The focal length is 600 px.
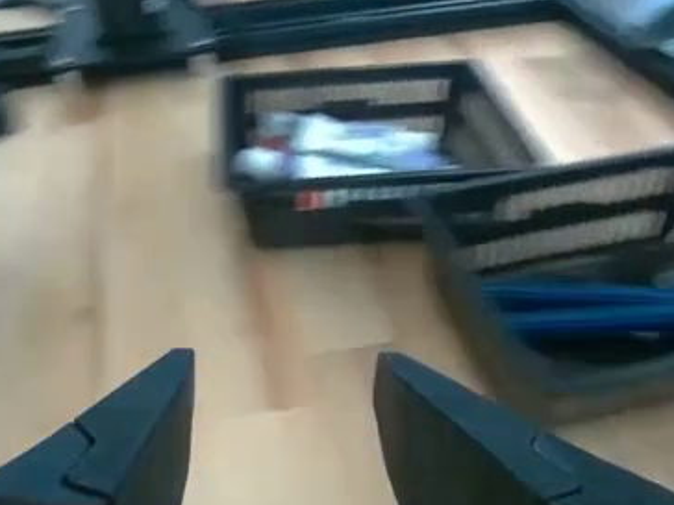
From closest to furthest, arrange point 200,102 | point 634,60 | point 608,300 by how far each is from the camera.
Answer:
point 608,300, point 200,102, point 634,60

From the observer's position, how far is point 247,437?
24.2 cm

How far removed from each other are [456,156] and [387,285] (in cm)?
10.6

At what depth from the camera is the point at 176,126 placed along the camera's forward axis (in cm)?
41.4

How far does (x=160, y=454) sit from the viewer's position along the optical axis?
7.4 centimetres

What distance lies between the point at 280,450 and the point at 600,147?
294 mm

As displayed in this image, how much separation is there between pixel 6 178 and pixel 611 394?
0.352 metres

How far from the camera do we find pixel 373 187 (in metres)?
0.298

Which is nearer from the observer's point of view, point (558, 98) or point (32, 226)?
point (32, 226)

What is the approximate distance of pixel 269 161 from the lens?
13.51 inches

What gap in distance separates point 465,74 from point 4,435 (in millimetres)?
313

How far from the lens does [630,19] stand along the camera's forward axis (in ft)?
1.652

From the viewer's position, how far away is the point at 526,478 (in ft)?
0.216

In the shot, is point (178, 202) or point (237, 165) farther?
point (178, 202)

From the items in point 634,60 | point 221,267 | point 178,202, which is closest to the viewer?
point 221,267

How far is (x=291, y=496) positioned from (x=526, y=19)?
467mm

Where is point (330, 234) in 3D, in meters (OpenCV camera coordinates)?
(-0.005, -0.010, 0.324)

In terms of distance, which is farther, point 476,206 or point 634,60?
point 634,60

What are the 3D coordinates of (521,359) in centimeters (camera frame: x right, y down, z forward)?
(6.1, 3.7, 21.4)

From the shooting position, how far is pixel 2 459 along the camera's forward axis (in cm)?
22.4

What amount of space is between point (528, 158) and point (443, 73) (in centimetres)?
8.4

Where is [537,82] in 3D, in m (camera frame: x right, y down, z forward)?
(0.144, -0.125, 0.474)

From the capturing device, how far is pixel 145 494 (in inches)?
2.67
